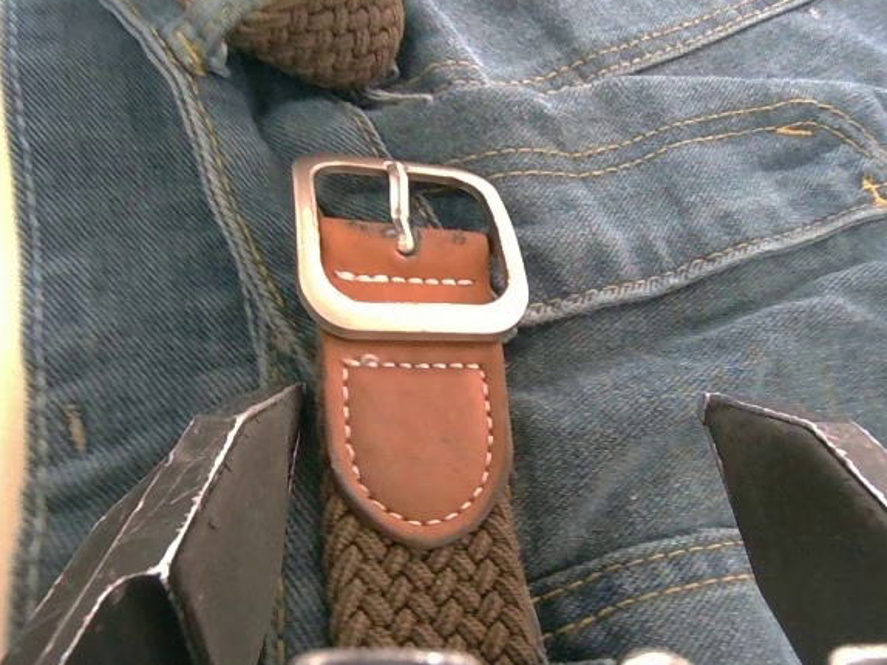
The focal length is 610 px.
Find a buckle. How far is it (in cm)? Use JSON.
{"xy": [360, 320], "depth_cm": 10.3}
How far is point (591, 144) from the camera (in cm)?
15.9
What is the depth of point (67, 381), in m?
0.103
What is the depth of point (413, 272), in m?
0.113
